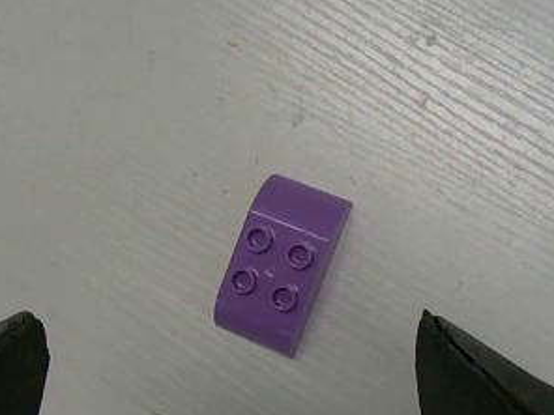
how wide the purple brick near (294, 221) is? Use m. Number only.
0.033

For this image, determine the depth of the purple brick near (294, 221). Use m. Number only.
0.261

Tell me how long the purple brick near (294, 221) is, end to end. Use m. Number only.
0.060

